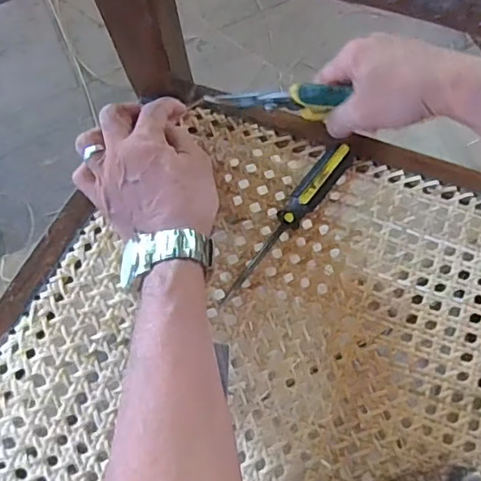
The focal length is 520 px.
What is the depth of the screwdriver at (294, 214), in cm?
43.3
